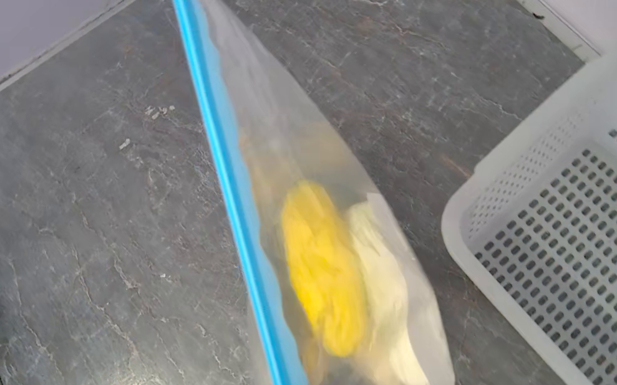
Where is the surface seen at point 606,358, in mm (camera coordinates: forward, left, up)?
(381, -269, -142)

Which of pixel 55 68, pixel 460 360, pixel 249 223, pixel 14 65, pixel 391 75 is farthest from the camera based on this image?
pixel 14 65

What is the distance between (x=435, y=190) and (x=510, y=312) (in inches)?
6.62

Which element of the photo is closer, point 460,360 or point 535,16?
point 460,360

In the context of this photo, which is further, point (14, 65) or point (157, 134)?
point (14, 65)

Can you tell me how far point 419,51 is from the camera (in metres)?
0.512

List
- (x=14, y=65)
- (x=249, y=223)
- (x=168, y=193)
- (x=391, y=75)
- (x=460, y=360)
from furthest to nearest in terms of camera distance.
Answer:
(x=14, y=65) > (x=391, y=75) > (x=168, y=193) > (x=460, y=360) > (x=249, y=223)

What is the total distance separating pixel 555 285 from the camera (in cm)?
40.5

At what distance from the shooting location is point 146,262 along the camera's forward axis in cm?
44.8

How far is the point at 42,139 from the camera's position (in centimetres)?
50.8

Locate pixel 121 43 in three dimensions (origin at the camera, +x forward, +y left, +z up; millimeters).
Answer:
(548, 240, 178)

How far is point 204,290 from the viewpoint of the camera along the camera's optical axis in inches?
17.04

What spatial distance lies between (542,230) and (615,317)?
9.6 centimetres

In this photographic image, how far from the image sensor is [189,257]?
1.463ft

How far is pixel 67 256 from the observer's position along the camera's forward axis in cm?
45.6

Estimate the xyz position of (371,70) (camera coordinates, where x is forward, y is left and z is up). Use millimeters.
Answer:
(508, -73, 132)

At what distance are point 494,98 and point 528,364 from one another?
26.5cm

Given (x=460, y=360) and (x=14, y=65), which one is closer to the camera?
(x=460, y=360)

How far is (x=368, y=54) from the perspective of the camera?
1.692 ft

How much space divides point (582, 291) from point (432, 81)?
0.255m

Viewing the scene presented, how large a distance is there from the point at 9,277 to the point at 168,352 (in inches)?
8.08

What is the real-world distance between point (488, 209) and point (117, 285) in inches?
15.07

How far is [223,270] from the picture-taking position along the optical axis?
0.439 metres
